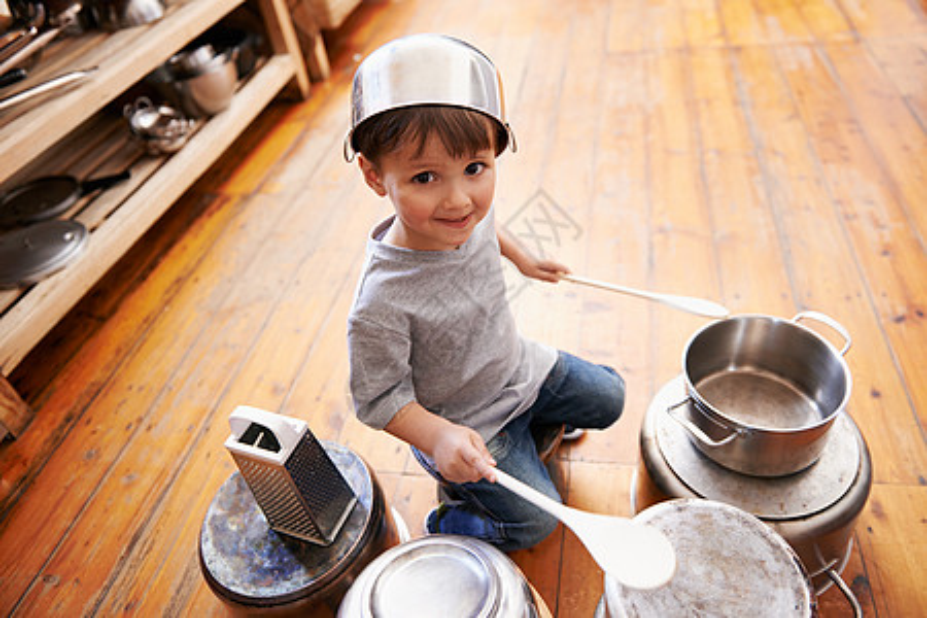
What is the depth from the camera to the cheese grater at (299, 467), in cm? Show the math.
Edges: (239, 405), (334, 541)
Physical size parallel to the image plane ≈ 20.6 cm
Size in pixels = √((334 - 239)² + (541 - 405)²) = 166 px
Focal length ≈ 640 px
Depth = focal length × physical size / size in pixels = 640 × 20.6 / 166 = 79.4 cm
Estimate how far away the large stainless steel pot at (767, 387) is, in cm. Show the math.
Edges: (668, 407), (846, 407)
Physical size parallel to the image plane ≈ 26.2 cm
Size in pixels = 846 - 668 = 178 px
Depth = focal length × physical size / size in pixels = 640 × 26.2 / 178 = 94.2 cm
